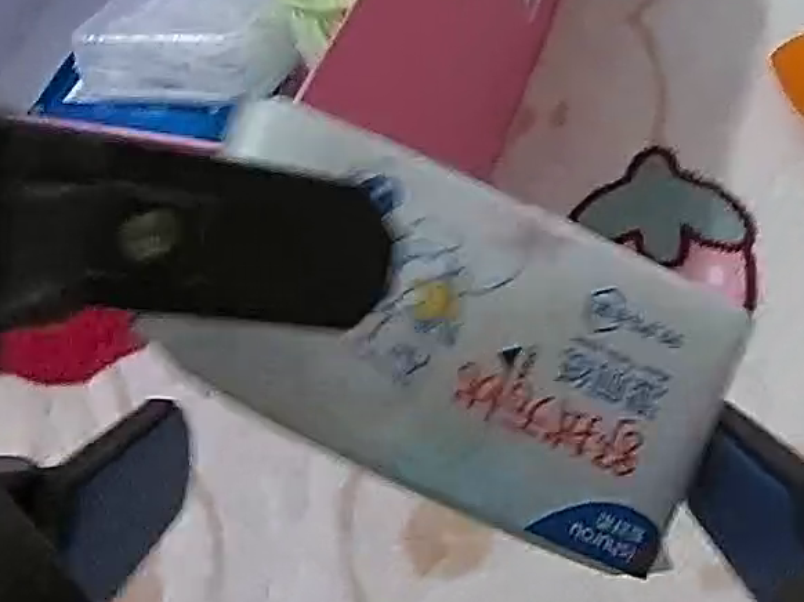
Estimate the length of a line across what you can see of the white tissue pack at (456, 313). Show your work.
Actual size ≈ 3.5 cm
Opposite edges: (384, 475), (509, 198)
Size in pixels = sqrt((509 - 384)^2 + (475 - 198)^2) = 304 px
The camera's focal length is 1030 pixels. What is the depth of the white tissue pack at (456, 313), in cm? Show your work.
Depth = focal length * actual size / size in pixels = 1030 * 3.5 / 304 = 11.9 cm
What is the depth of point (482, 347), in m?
0.118
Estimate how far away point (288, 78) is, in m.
0.382
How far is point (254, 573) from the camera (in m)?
0.293
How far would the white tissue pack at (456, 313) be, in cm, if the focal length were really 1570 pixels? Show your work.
Depth = focal length * actual size / size in pixels = 1570 * 3.5 / 304 = 18.1 cm
